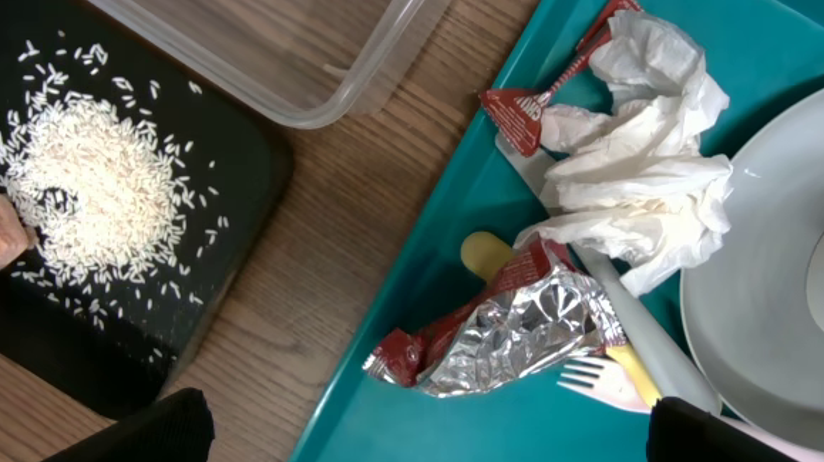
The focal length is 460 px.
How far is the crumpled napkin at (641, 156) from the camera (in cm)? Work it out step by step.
True span ≈ 8.7 cm
Edges: (603, 252), (690, 39)
Apparent span = √((690 − 603)² + (252 − 39)²) = 230 px
Depth = focal length × true span ÷ apparent span = 460 × 8.7 ÷ 230 = 17.4 cm
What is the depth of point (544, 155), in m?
0.224
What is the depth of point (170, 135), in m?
0.253
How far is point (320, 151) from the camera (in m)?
0.249
